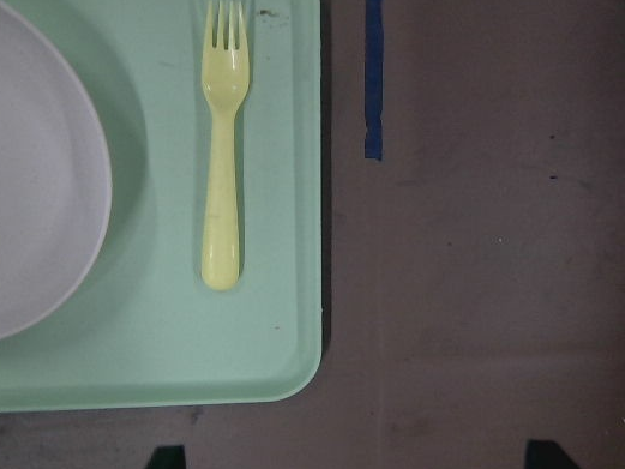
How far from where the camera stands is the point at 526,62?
0.319 m

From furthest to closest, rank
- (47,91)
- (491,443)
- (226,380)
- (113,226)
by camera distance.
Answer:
(491,443)
(226,380)
(113,226)
(47,91)

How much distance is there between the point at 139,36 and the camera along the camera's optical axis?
11.81 inches

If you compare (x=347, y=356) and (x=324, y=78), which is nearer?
(x=324, y=78)

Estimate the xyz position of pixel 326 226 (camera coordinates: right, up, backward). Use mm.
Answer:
(9, 5, -334)

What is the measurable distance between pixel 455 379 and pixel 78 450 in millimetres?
253

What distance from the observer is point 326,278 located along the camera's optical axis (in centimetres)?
34.3

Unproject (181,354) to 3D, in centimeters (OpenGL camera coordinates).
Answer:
(-8.2, -7.6, -34.9)

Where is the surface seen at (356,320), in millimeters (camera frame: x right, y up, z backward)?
(28, -55, -352)

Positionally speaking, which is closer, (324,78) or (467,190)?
(324,78)

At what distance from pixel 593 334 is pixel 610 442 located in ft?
0.288

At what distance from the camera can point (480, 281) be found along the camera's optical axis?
350 mm

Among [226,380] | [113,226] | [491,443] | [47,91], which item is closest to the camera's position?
[47,91]

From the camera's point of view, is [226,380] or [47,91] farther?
[226,380]

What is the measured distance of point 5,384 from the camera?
345mm

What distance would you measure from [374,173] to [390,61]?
6.2cm

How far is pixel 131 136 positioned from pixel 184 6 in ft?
0.245

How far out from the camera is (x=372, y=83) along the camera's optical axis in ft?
1.036

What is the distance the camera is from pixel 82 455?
363mm

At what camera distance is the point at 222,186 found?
12.51 inches

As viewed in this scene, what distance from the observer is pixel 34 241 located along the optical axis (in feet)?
1.054

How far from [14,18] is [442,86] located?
222 millimetres

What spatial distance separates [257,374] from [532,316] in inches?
7.13
